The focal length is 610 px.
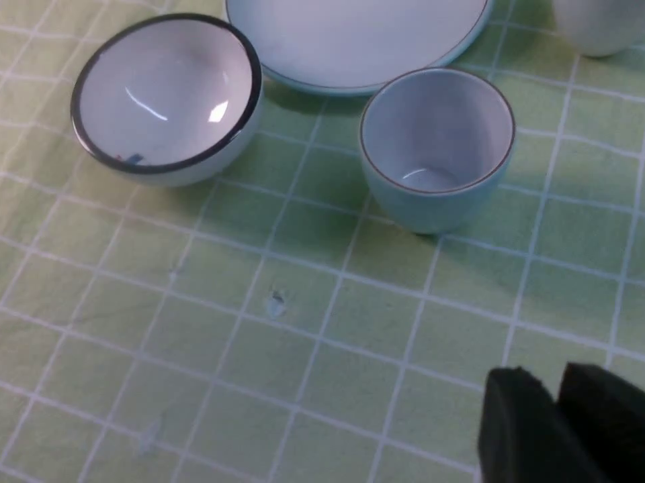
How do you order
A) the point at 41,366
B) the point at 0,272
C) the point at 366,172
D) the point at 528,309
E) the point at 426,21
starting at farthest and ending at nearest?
the point at 426,21 → the point at 0,272 → the point at 41,366 → the point at 528,309 → the point at 366,172

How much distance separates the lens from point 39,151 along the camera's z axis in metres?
0.414

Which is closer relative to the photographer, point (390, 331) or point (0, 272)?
point (390, 331)

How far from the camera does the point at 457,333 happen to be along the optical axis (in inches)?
12.83

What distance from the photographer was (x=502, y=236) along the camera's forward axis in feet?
1.133

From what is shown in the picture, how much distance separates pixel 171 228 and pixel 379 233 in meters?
0.128

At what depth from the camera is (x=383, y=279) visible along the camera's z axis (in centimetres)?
34.4

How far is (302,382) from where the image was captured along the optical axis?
12.84 inches

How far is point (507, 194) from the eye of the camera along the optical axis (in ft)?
1.166

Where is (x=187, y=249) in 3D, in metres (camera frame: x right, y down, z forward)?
(-0.082, 0.005, 0.369)

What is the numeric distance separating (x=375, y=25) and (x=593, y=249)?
0.203 metres

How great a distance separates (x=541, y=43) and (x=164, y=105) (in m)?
0.244

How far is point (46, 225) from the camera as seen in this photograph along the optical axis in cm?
39.0

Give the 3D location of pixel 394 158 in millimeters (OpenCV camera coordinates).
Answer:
(41, -48, 350)

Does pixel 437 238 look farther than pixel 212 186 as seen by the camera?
No

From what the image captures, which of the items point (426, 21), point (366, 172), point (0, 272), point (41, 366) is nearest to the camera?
point (366, 172)

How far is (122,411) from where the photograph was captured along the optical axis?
0.333 metres

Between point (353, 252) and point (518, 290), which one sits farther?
point (353, 252)

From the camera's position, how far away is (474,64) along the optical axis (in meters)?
0.397

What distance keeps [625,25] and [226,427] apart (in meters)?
0.311

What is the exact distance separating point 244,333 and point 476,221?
0.482 feet

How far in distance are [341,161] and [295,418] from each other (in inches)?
6.22

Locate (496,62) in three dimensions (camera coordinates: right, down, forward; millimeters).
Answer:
(112, -115, 395)
